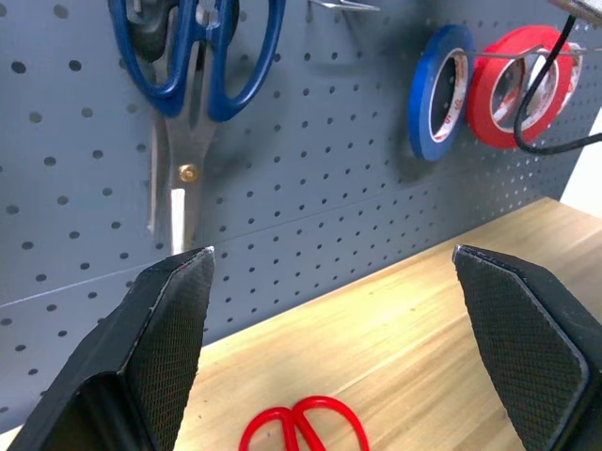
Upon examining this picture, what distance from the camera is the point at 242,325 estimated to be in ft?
1.237

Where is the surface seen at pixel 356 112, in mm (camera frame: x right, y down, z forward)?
(48, -100, 320)

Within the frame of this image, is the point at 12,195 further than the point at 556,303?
Yes

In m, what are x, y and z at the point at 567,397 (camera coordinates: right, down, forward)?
(0.044, 0.028, 0.060)

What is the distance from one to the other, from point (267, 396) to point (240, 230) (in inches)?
5.35

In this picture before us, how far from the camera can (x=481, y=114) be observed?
0.369 metres

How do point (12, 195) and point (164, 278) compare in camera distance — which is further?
point (12, 195)

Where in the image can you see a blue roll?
[438, 95]

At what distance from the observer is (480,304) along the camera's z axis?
0.297 ft

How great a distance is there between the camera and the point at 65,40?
189 mm

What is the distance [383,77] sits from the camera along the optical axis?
316mm

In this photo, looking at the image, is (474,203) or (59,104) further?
(474,203)

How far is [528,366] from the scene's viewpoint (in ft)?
0.232

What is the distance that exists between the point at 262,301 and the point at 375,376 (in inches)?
5.18

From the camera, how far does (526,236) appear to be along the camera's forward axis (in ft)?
1.621

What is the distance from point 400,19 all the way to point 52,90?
0.257 m

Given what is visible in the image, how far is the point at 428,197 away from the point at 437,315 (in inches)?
5.81

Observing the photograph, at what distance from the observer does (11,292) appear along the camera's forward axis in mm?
239
